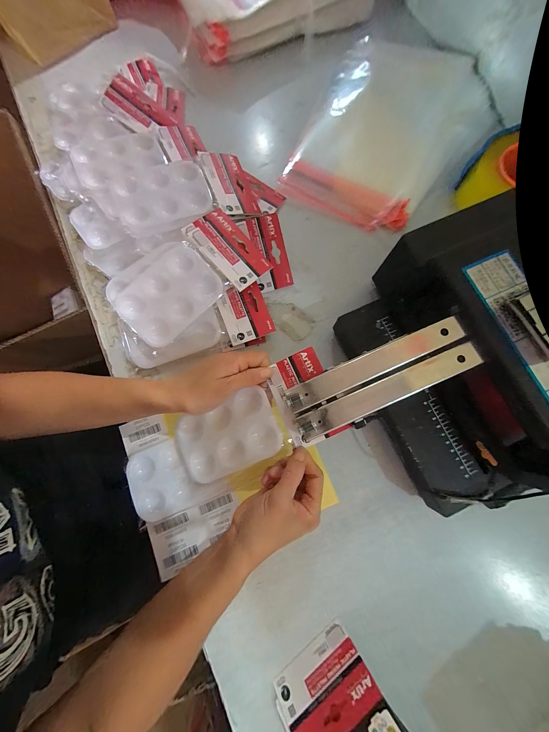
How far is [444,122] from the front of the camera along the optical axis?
40.5 centimetres

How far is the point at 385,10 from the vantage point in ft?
1.41

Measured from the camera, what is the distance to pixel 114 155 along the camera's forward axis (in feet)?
1.15

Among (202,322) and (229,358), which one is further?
(202,322)

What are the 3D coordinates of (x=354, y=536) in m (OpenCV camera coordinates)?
(0.101, 0.217, 0.300)

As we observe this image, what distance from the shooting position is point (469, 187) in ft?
1.24

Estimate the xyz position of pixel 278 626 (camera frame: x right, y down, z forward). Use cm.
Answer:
(0.5, 31.0, 28.1)

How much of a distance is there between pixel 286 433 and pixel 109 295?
0.937ft

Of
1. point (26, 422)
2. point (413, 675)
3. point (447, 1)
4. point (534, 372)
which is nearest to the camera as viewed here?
point (534, 372)

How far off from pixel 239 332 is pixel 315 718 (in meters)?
0.43

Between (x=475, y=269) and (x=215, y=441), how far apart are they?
13.02 inches

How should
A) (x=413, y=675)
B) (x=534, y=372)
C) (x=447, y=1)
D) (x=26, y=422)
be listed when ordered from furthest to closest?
(x=447, y=1) > (x=413, y=675) > (x=26, y=422) > (x=534, y=372)

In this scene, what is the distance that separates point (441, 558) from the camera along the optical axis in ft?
0.96

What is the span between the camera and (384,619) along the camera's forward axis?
0.28 meters

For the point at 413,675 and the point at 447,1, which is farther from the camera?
the point at 447,1

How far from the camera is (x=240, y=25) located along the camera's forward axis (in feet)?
1.25

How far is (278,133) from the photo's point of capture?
421 millimetres

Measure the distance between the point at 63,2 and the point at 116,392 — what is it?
2.468 ft

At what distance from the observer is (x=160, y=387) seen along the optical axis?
9.65 inches

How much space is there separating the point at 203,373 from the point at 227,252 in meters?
0.18

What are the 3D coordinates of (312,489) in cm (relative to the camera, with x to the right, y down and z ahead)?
(4.0, 13.0, 24.8)

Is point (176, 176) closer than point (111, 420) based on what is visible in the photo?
No

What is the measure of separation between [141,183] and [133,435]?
351 mm
